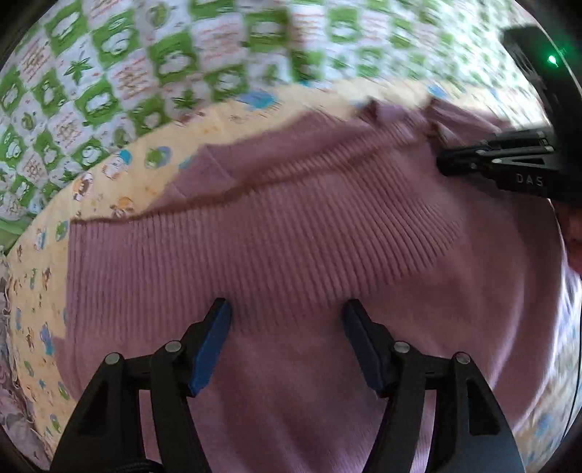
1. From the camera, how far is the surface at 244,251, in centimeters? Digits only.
12.5
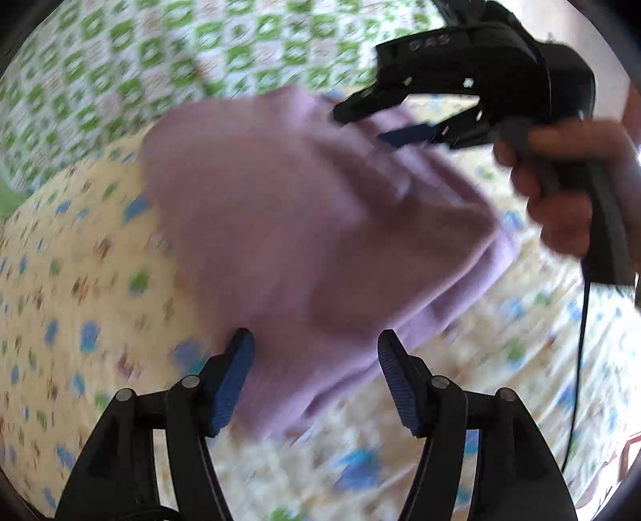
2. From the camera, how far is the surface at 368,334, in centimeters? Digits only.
12.4
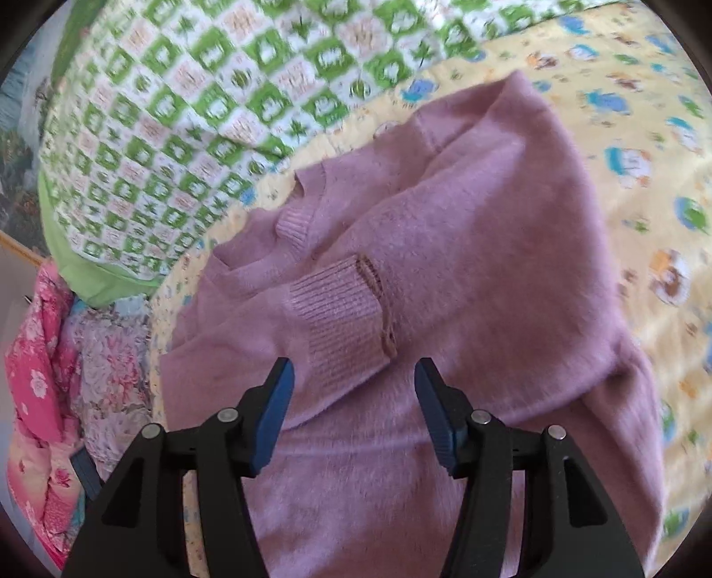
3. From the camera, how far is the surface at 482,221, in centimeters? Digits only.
12.5
